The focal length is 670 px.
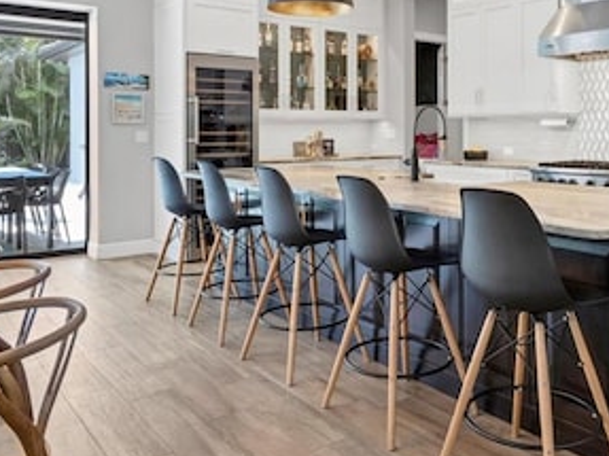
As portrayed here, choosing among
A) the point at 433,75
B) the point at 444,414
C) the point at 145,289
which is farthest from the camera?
the point at 433,75

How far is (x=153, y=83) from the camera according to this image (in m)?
6.51

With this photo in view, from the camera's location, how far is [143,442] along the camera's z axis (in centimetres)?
276

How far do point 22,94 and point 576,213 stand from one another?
214 inches

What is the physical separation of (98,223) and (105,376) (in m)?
3.16

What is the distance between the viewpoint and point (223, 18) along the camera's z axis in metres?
6.15

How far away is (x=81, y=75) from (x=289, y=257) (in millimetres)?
3440

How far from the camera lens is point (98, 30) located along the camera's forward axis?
620 cm

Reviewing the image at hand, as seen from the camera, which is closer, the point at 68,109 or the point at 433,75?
the point at 68,109

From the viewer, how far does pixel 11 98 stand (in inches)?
246

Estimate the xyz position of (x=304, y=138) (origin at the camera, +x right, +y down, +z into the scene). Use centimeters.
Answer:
(3, -98, 727)

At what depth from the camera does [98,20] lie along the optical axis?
620 cm

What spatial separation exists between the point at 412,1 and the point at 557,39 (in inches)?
120

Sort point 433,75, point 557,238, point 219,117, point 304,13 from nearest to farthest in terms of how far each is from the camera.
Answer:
1. point 557,238
2. point 304,13
3. point 219,117
4. point 433,75

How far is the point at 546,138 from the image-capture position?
5.57 meters

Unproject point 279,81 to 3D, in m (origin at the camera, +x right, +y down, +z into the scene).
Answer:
(-0.24, -1.52, 6.87)

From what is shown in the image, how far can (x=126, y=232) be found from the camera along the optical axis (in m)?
6.55

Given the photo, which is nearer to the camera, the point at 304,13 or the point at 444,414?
the point at 444,414

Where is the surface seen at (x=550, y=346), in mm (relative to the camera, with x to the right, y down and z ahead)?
(927, 444, 2454)

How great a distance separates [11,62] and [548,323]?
17.8 feet

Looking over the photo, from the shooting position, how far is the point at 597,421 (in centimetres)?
228

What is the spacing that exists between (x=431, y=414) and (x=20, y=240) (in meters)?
4.86

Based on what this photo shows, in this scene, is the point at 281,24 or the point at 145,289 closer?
the point at 145,289
